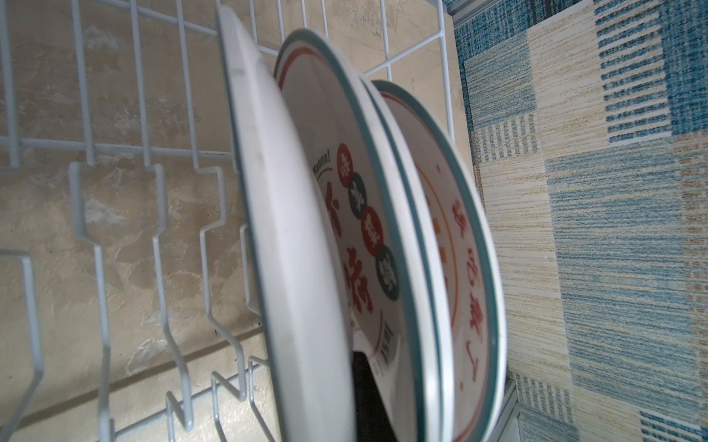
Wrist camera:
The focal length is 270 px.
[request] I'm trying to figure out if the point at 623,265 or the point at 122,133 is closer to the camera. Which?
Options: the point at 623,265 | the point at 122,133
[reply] the point at 122,133
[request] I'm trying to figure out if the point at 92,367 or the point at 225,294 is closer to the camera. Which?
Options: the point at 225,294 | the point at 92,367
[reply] the point at 92,367
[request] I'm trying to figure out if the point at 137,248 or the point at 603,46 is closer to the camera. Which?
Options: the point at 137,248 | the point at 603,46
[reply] the point at 137,248
